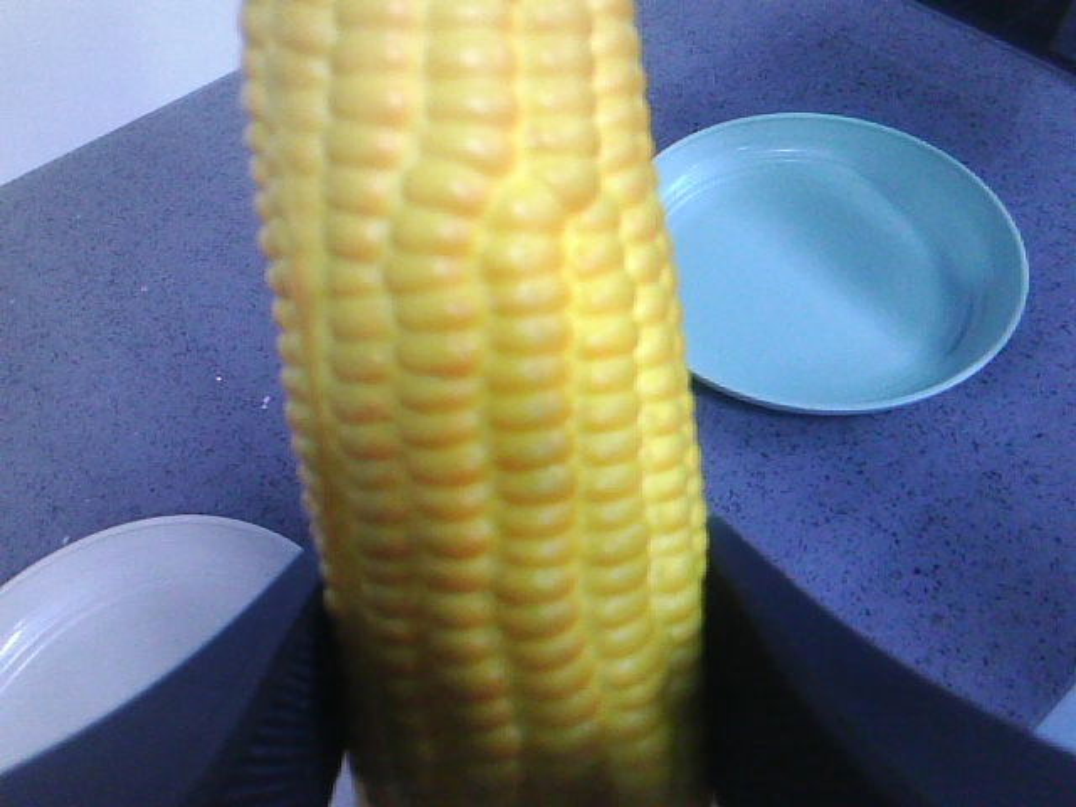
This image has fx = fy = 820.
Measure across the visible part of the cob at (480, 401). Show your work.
Real span ≈ 4.5 cm
Edge pixels: (294, 428), (688, 372)
Span in pixels = √((688 − 294)² + (428 − 372)²) = 398 px
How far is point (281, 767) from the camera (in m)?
0.065
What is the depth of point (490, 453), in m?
0.083
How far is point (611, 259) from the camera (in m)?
0.086
